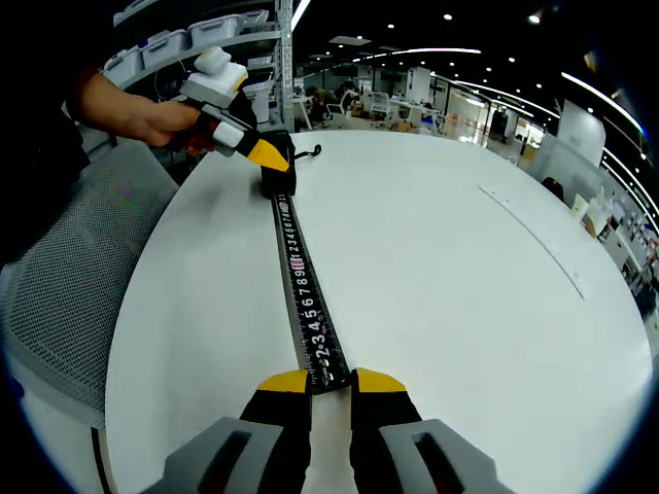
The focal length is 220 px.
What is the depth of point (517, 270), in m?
0.192
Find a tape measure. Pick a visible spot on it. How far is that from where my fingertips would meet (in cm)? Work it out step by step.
Where the fingertips would meet: pixel (338, 361), depth ≈ 12.5 cm
Tape measure: pixel (316, 342), depth ≈ 13.0 cm
Ahead = object depth − fingertip depth = 13.0 − 12.5 = 0.5 cm
Right of the fingertips ≈ -1.4 cm
Down from the fingertips ≈ -1.2 cm
Distance = √(ahead² + right² + down²) = √(0.5² + (-1.4)² + (-1.2)²) = 1.9 cm
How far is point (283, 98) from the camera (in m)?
0.821
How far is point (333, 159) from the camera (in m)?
0.389
